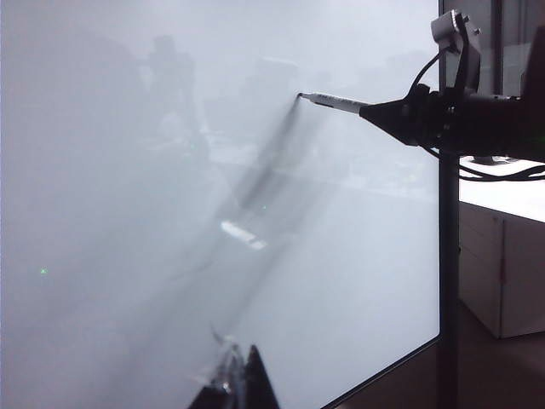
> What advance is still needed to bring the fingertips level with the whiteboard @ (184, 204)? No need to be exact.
34 centimetres from the fingertips.
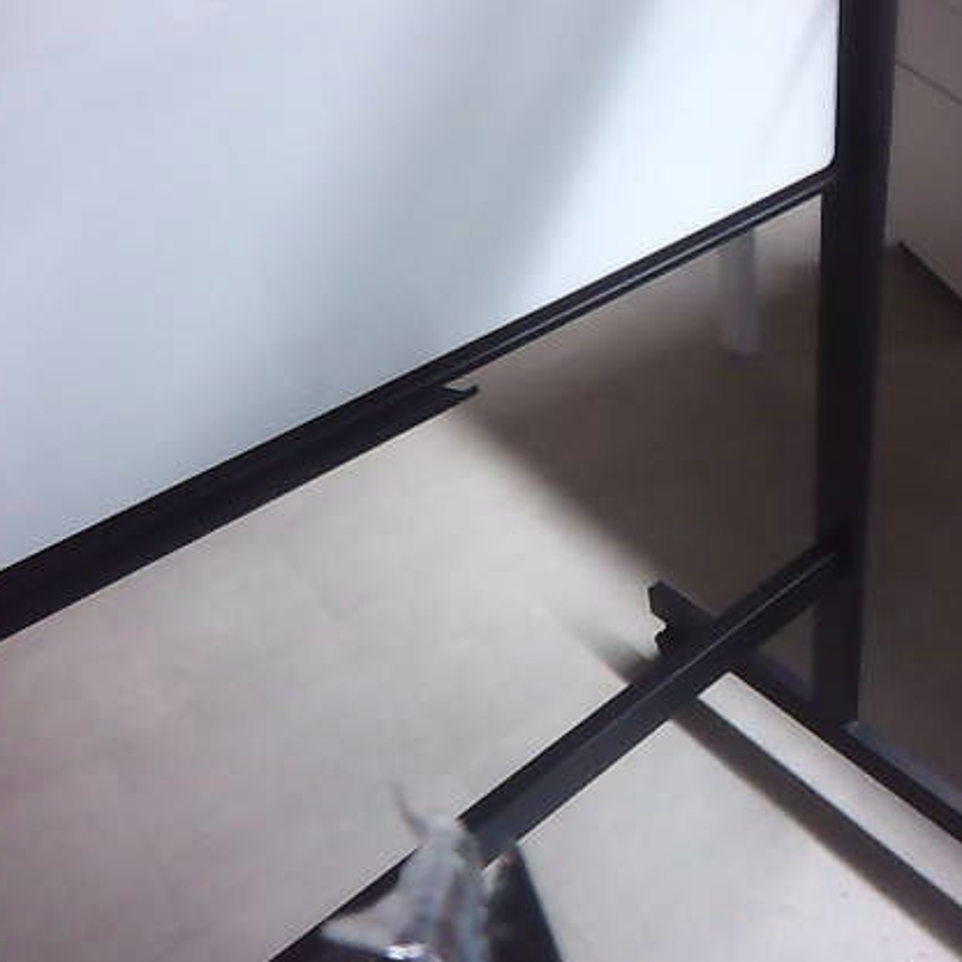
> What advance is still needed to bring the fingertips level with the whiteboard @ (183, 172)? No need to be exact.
36 centimetres from the fingertips.
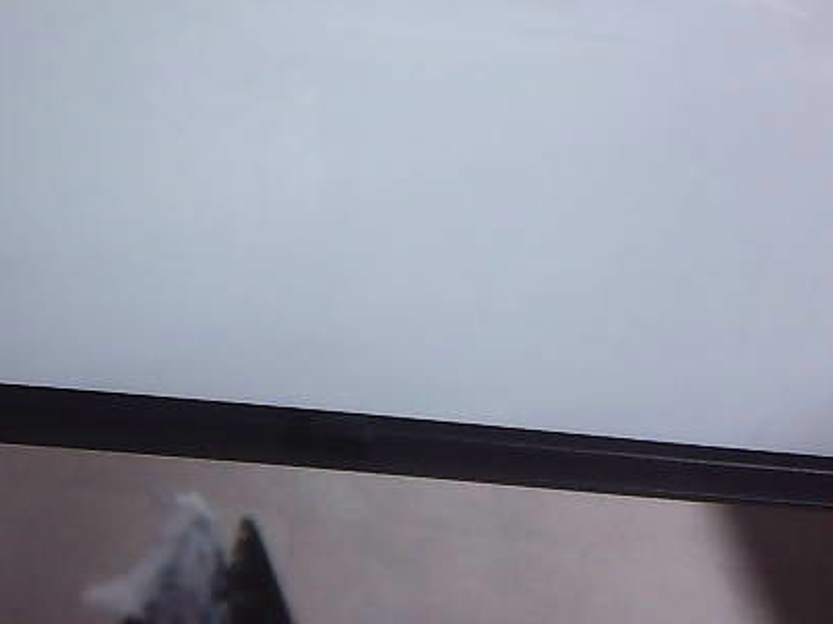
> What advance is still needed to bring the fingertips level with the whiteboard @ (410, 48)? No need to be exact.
31 centimetres from the fingertips.
